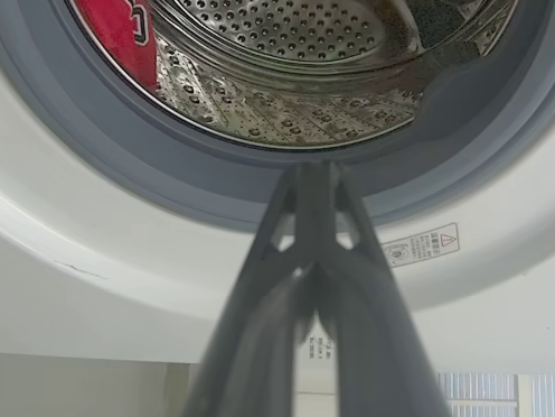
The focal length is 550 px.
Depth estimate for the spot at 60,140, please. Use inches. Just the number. 14.5
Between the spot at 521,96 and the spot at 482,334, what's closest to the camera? spot at 521,96
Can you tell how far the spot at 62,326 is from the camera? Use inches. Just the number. 18.2
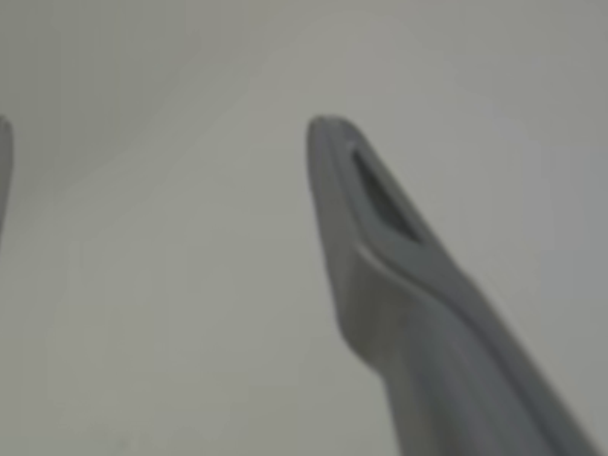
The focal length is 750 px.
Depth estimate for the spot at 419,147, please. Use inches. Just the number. 25.3
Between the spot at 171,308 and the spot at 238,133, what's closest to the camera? spot at 171,308
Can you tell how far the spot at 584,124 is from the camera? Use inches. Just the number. 27.9
